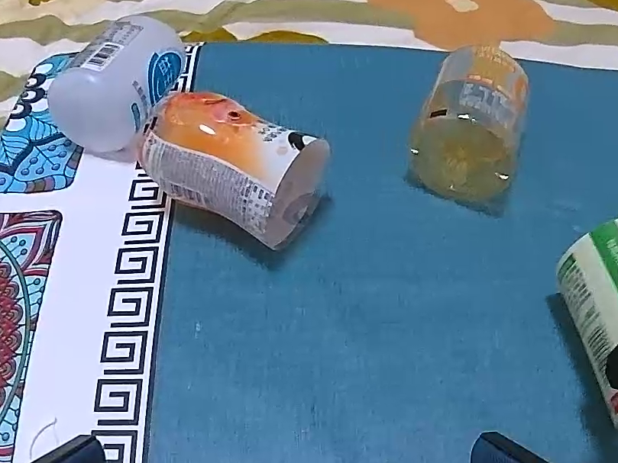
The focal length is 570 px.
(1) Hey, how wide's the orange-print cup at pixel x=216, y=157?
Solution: about 2.0 in
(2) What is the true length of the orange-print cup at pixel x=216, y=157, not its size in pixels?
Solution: about 3.6 in
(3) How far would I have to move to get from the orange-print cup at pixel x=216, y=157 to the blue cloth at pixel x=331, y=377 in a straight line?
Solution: about 4.5 in
